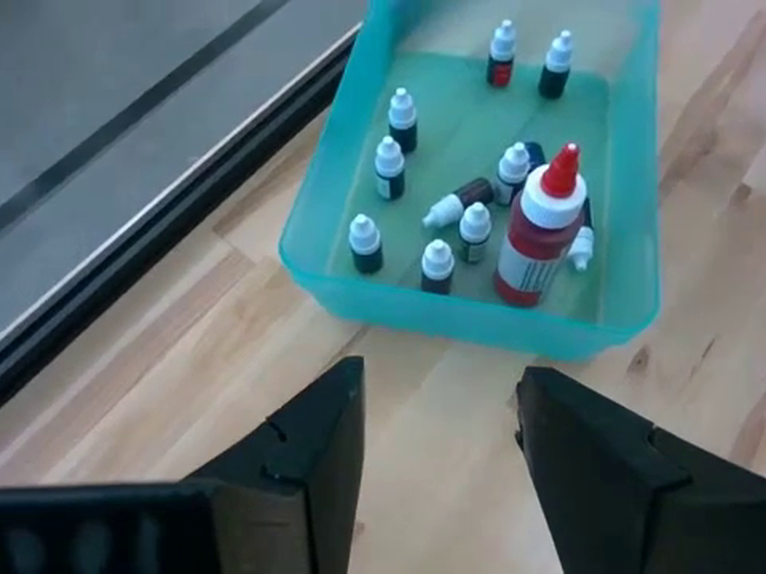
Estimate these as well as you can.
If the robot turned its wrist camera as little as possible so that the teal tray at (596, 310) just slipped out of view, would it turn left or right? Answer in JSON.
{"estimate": "left"}
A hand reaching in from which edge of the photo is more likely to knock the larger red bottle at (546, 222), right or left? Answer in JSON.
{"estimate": "right"}
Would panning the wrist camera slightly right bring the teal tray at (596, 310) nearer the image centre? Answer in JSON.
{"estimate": "yes"}
